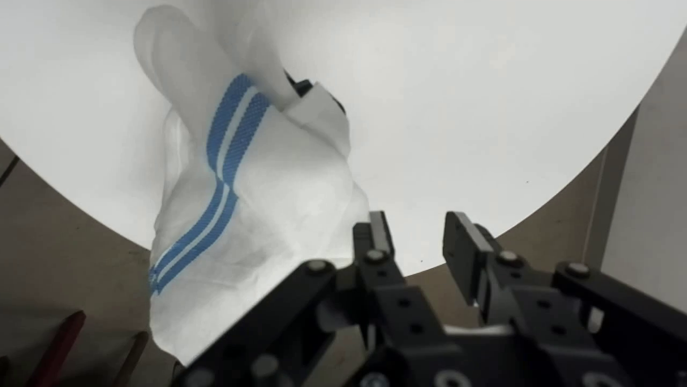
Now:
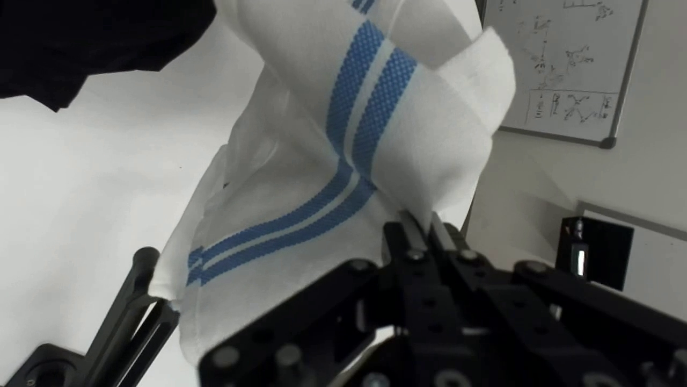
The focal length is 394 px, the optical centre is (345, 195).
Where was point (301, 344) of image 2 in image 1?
on the gripper
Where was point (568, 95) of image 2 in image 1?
out of view
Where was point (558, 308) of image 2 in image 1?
on the gripper
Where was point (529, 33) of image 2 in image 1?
out of view
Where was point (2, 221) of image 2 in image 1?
[115, 83]
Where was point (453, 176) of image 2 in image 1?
moved
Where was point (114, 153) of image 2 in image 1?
out of view
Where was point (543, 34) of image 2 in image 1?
out of view
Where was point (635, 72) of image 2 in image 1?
out of view
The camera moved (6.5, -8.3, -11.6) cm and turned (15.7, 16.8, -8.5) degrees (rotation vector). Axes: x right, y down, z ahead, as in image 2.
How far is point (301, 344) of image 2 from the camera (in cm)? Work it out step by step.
In image 1: it moves with the camera, so can't triangulate
Estimated depth ≈ 9.3 cm
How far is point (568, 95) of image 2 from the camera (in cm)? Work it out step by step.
In image 1: out of view, so can't triangulate
Estimated depth ≈ 150.0 cm
